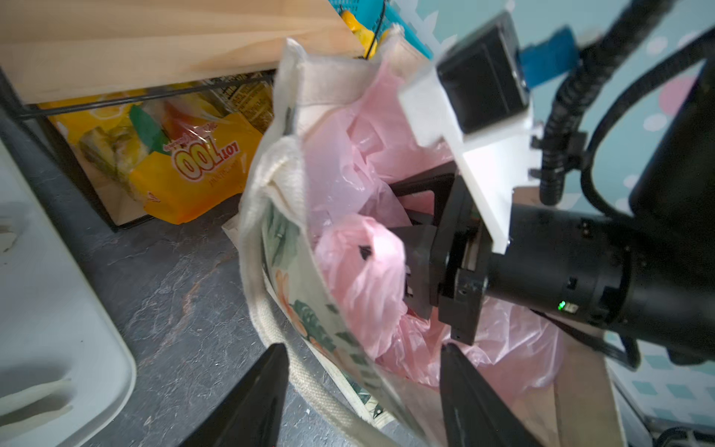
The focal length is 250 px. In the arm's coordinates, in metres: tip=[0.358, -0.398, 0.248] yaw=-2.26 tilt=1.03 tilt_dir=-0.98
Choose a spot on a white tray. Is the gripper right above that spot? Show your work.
White tray: pixel (65, 339)
Where the gripper would land: (269, 363)
Gap right in the image ≈ -0.174 m
Gap up in the image ≈ 0.020 m
Image right, in the arm's axes = (cos(yaw), sin(yaw)) = (cos(-2.26), sin(-2.26)) = (-0.636, -0.772)
Image up, in the arm's axes = (-sin(yaw), cos(yaw)) = (0.772, -0.636)
Move = gap right * image right + gap up * image up = -0.174 * (-0.636, -0.772) + 0.020 * (0.772, -0.636) = (0.126, 0.122) m
Goal = tip + move = (0.358, -0.398) + (0.126, 0.122) = (0.484, -0.276) m
Distance to move = sqrt(0.126^2 + 0.122^2) = 0.175 m
Lined up (within 0.02 m)? 0.175 >= 0.02, so no
